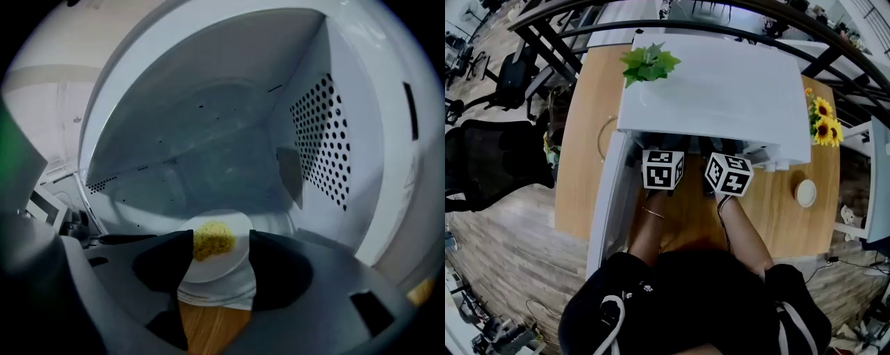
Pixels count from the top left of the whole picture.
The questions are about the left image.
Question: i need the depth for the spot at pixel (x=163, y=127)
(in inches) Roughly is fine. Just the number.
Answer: 5

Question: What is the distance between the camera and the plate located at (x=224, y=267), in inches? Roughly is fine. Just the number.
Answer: 4

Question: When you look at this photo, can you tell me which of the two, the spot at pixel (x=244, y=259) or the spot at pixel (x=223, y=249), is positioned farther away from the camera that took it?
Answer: spot at pixel (x=223, y=249)

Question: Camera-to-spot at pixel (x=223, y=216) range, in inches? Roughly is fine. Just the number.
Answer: 8

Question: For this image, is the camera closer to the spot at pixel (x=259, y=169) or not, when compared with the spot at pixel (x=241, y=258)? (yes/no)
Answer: no

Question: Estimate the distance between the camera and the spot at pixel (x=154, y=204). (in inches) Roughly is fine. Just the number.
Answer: 10

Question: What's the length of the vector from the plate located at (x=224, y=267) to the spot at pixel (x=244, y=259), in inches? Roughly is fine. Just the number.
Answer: 1

